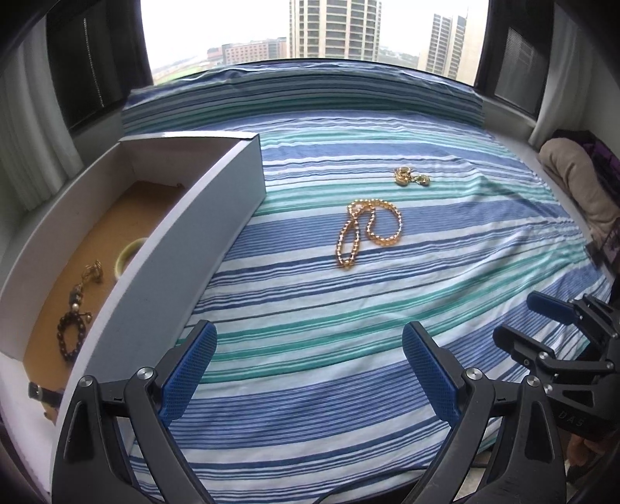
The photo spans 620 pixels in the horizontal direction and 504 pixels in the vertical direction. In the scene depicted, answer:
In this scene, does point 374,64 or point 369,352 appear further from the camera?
point 374,64

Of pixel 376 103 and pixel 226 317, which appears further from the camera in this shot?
pixel 376 103

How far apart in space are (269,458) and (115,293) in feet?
0.61

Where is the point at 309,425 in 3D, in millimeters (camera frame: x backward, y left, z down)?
(-172, -1, 148)

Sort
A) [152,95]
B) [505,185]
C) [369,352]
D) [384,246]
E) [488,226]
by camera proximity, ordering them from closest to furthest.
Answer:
1. [369,352]
2. [384,246]
3. [488,226]
4. [505,185]
5. [152,95]

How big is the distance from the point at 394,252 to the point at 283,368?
18.7cm

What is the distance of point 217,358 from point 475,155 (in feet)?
2.27

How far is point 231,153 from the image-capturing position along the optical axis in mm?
238

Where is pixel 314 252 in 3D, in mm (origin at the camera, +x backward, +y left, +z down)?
(-284, -7, -4)

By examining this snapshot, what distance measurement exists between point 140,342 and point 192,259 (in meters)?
0.10

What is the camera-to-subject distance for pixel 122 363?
13.6 cm

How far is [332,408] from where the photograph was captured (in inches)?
7.13

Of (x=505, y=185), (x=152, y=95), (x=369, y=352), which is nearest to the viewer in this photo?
(x=369, y=352)

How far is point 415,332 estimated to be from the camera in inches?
3.88

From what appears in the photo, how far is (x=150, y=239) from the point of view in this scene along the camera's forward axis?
0.17 meters

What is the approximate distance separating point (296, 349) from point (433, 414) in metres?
0.15

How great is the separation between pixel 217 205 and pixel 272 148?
25.6cm

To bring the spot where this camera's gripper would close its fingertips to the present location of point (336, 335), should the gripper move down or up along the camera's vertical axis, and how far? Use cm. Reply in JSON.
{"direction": "down", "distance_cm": 4.3}

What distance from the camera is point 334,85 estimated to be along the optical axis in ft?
1.77

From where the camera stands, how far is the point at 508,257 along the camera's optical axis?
0.28m

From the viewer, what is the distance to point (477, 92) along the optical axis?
61.1 cm

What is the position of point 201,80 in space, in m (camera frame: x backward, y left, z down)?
(-0.477, 0.292, -0.483)

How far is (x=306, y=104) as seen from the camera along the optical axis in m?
0.56

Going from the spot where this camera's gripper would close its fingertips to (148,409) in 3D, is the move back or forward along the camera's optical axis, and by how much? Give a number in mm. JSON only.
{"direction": "back", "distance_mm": 81}

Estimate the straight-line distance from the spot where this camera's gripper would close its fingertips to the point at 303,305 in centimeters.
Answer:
11.4

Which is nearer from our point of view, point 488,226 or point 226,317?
point 226,317

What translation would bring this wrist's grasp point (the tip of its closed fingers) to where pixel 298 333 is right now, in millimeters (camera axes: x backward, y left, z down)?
(-95, 9, 41)
